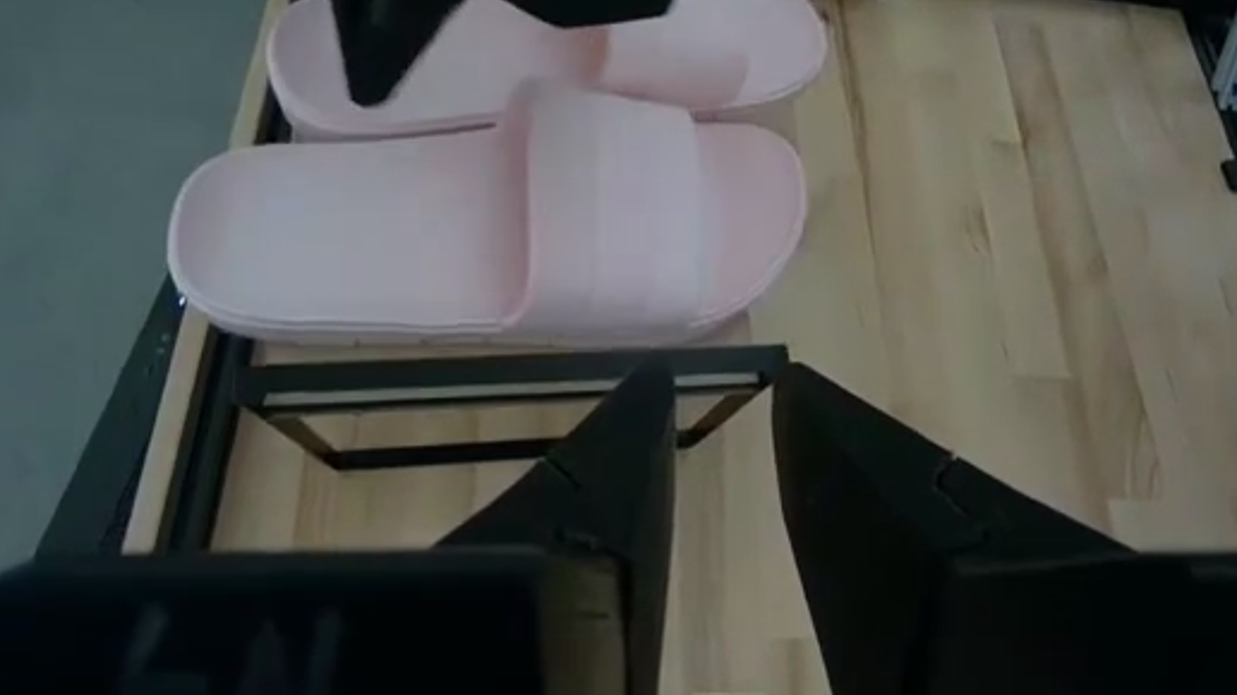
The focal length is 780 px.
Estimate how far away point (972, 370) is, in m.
0.514
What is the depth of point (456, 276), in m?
0.293
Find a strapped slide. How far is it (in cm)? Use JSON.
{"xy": [593, 224], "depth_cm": 28.4}
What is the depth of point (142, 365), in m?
0.439
